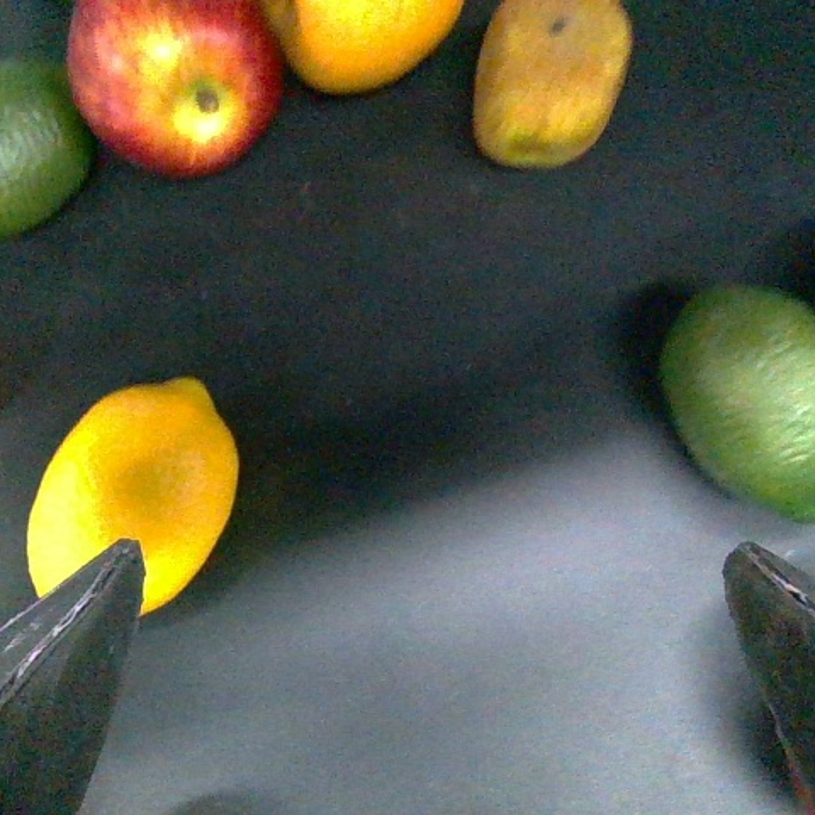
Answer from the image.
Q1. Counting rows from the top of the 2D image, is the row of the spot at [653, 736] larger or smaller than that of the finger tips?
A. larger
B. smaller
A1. A. larger

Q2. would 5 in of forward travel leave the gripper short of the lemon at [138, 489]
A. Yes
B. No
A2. B. No

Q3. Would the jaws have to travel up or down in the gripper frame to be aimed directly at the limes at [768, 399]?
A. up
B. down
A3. B. down

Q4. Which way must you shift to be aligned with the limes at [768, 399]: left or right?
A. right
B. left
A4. A. right

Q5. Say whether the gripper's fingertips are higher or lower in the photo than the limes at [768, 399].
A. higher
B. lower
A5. B. lower

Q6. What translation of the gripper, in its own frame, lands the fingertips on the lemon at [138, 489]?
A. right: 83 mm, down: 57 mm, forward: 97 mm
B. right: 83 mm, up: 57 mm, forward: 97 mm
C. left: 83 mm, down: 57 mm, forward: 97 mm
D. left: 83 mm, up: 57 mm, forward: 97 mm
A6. C. left: 83 mm, down: 57 mm, forward: 97 mm

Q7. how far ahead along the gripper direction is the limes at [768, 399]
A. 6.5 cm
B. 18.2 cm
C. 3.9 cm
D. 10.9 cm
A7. D. 10.9 cm

